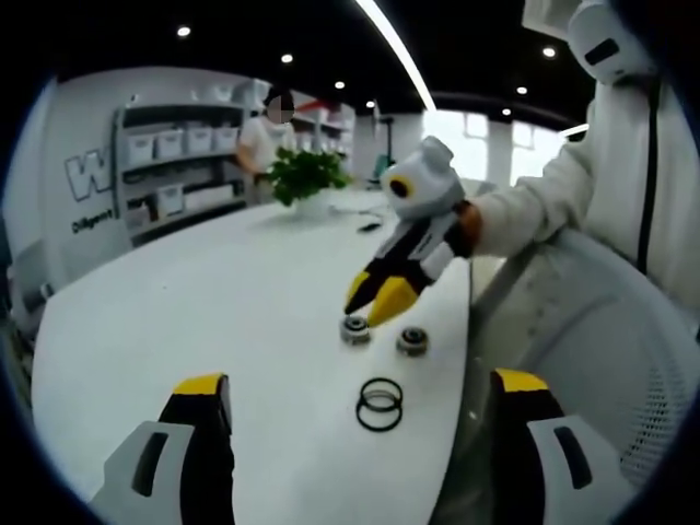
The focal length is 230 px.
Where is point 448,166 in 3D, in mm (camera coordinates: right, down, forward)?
(94, -104, 209)

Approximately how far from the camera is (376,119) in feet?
6.166

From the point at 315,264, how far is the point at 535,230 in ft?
1.448

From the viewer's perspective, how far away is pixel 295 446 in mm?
158

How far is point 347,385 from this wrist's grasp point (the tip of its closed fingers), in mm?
135

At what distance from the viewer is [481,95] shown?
3.083 m

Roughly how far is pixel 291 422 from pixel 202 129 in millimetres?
2477

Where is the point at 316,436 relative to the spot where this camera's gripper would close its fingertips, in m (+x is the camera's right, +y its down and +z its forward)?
(-0.040, 0.096, 0.055)

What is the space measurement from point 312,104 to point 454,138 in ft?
10.527

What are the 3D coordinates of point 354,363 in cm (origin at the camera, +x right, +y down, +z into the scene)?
(-0.2, 11.3, 26.2)

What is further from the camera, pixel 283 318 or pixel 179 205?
pixel 179 205

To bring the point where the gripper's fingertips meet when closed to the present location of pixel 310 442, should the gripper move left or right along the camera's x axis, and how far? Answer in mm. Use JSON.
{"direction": "left", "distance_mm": 46}

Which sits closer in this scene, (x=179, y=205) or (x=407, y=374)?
(x=407, y=374)

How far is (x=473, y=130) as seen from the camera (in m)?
4.148

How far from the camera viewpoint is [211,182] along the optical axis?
2.415 metres

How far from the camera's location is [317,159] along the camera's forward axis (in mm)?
827

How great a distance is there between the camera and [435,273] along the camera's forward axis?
20.8 centimetres

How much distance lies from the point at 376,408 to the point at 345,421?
0.034 m

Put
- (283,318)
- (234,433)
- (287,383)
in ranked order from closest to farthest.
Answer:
(234,433)
(287,383)
(283,318)

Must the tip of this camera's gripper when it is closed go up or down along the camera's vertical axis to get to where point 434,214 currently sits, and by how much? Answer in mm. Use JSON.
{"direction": "up", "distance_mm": 116}

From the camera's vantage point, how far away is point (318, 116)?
10.420ft

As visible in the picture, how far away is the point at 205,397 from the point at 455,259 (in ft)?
1.930

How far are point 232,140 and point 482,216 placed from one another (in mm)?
2583

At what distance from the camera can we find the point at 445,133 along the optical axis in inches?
175.42

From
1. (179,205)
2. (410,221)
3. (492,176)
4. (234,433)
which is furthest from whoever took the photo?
(492,176)

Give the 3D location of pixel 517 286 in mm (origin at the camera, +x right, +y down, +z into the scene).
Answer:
(236, 25, 281)
